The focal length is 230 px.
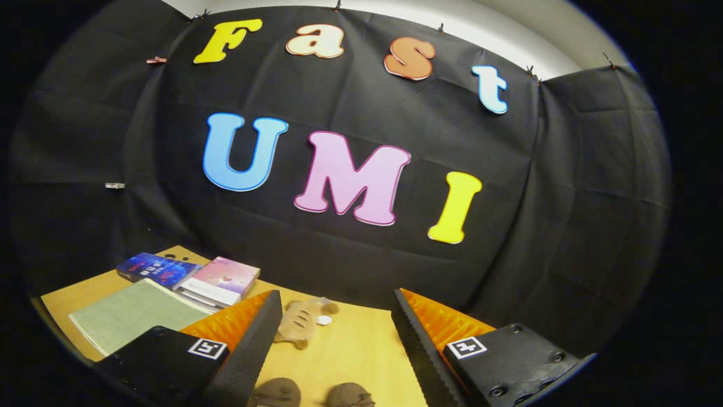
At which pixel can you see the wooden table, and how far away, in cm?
[344,351], 48.3 cm

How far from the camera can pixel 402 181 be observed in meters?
0.803

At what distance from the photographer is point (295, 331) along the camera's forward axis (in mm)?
471

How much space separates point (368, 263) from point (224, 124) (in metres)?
0.835

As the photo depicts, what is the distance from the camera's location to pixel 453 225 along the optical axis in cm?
84.4

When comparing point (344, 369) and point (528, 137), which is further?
point (528, 137)

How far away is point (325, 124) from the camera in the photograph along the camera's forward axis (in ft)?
2.506

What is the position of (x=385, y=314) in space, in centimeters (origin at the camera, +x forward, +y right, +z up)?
(70.7, 8.8, -43.7)

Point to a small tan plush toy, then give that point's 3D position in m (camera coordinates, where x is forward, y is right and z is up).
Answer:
[302, 319], at (0.516, -0.145, -0.348)

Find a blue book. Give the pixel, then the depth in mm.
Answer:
(157, 267), 482 mm

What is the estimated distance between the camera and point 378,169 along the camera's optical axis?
0.790 meters

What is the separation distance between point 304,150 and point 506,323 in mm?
1276

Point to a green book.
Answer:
[129, 316]

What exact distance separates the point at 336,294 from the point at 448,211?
568 millimetres

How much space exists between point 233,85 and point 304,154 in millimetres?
483

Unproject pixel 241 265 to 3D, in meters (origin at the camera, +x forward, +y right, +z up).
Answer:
(0.649, -0.385, -0.233)

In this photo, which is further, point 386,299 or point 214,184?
point 386,299

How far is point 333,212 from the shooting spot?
2.629 ft

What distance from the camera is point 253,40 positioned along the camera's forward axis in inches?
26.91

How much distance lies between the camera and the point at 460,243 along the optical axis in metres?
0.859
